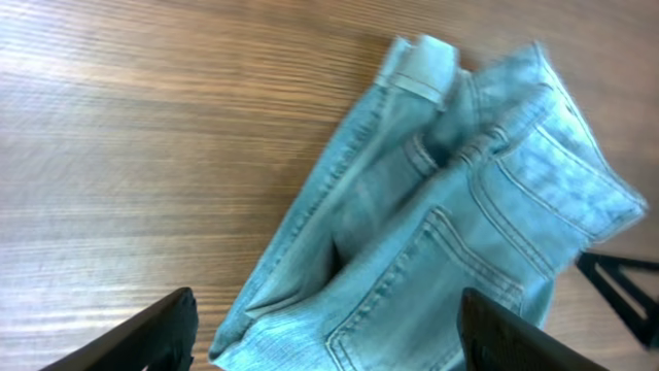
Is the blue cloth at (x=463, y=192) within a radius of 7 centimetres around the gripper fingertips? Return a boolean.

False

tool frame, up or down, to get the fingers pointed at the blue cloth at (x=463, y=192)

Down

